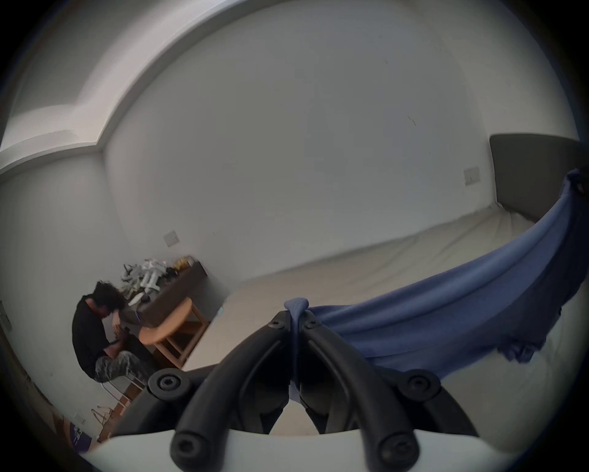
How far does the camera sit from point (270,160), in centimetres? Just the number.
87.1
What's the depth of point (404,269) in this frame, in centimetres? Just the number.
67.0
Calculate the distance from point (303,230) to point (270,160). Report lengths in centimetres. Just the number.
42.8
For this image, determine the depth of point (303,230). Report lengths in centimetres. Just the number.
98.4
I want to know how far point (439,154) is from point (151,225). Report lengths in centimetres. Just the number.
213.0
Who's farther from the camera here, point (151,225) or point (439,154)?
point (151,225)
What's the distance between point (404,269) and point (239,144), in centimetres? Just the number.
105.2
